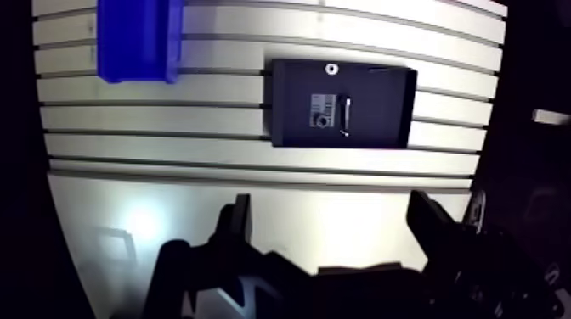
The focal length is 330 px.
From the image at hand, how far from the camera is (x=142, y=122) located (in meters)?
0.479

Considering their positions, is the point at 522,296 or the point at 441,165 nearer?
the point at 522,296

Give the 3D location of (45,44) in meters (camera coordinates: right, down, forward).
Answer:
(-0.380, -0.198, 0.420)

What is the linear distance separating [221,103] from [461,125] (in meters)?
0.408

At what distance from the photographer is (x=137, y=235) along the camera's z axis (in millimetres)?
551

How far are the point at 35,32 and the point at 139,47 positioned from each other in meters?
0.209

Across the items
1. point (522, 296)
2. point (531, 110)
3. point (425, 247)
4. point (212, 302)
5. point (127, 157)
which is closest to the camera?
point (522, 296)

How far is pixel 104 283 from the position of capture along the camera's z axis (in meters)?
0.605

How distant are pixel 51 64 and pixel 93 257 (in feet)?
1.261

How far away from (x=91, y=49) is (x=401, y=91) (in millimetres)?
483

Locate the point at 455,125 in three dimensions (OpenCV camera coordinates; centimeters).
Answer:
(31.3, -6.5, 49.7)

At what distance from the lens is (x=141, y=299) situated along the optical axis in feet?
2.041

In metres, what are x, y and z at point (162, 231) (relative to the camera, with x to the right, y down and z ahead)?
(-0.196, 0.122, 0.549)

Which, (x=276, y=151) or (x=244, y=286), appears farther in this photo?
(x=276, y=151)

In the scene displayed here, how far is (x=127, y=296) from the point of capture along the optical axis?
62.0 cm

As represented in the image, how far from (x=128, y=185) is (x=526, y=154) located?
6.892 ft

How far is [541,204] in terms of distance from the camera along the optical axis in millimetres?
1746

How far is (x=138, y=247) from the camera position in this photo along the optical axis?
56.3cm

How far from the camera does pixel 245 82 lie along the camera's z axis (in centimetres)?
46.1

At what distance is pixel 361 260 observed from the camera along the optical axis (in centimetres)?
59.5

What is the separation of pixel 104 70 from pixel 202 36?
0.147m

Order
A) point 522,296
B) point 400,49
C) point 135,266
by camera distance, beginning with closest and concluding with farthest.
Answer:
point 522,296 → point 400,49 → point 135,266
